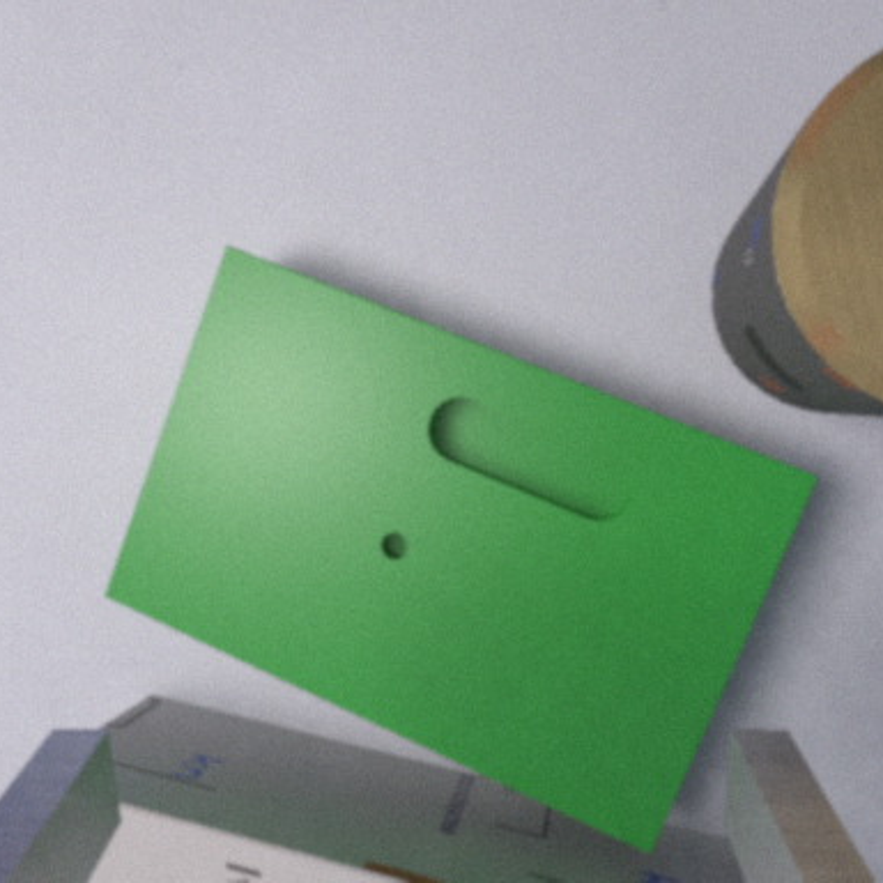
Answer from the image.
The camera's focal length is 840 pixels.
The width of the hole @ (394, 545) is 0.8 cm.
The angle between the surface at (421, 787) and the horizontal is 90°.
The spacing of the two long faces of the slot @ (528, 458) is 2.0 cm.
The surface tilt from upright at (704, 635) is 90°.
